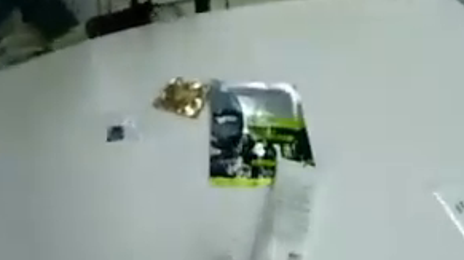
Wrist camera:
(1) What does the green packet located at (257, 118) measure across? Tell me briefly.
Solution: The width across the green packet located at (257, 118) works out to 0.114 m.
